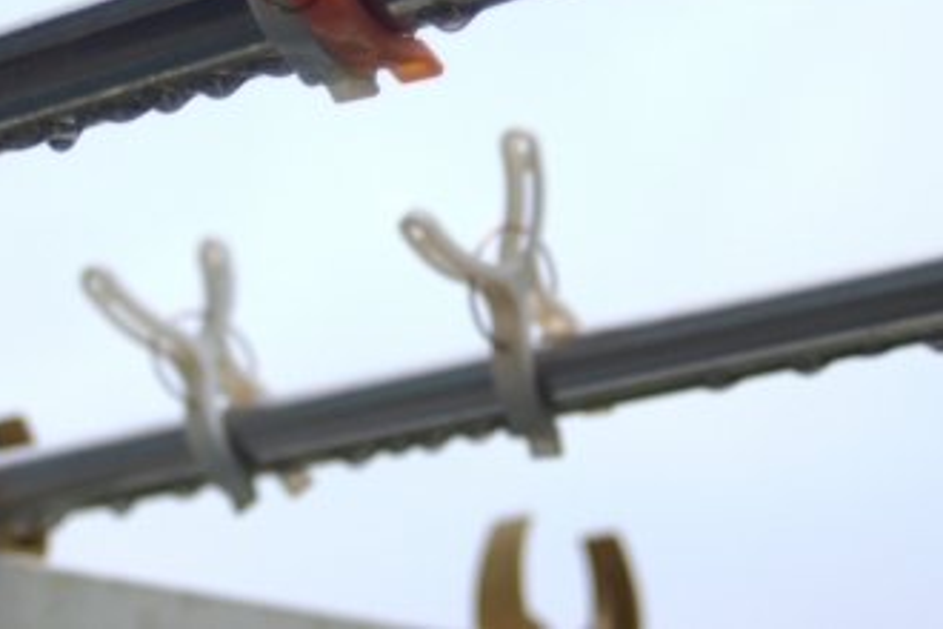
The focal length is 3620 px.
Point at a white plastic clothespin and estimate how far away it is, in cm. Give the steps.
Pixel: (510, 290)
Opposite edges: (501, 135), (532, 453)
Apparent size = √((532 - 501)² + (453 - 135)²) = 320 px
Physical size ≈ 8.0 cm
Distance from the camera = focal length × physical size / apparent size = 3620 × 8.0 / 320 = 90.5 cm
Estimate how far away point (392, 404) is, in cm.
94.1
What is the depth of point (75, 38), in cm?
66.3
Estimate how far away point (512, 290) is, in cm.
90.7
